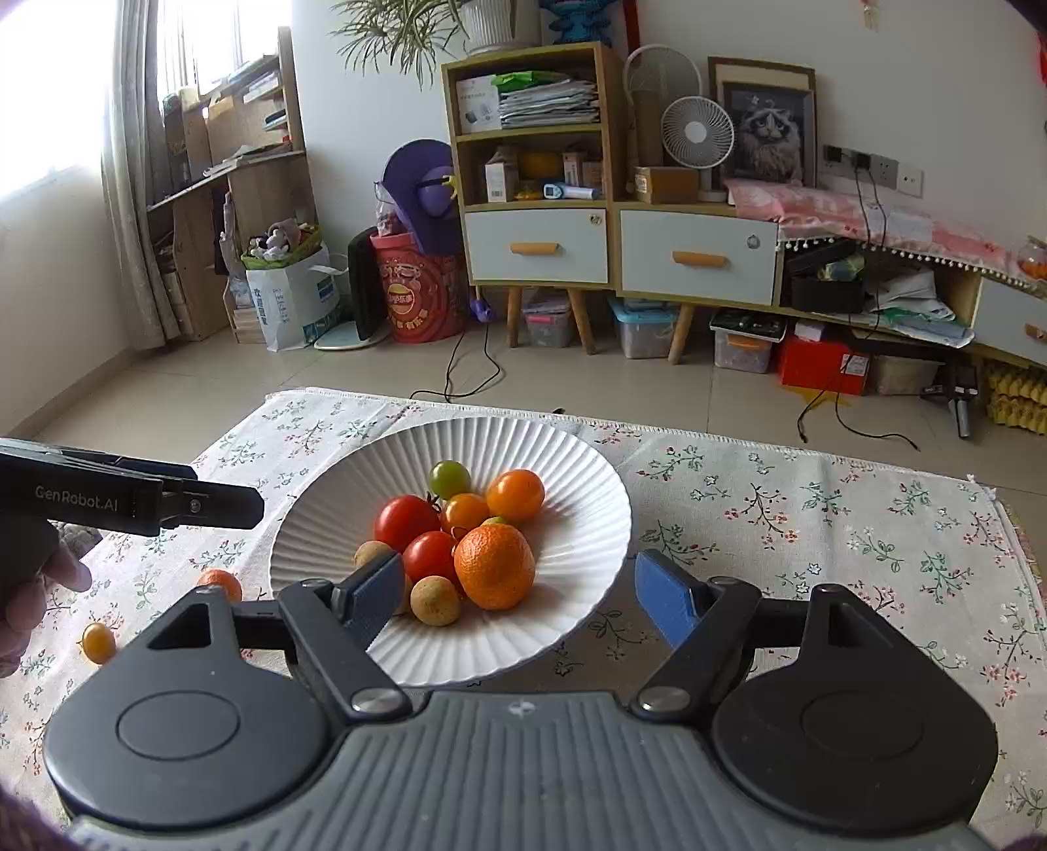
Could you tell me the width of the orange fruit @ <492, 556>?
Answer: 3.7 centimeters
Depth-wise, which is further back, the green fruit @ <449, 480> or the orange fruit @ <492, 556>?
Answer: the green fruit
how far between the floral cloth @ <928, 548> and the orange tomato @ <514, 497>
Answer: 28.9 centimeters
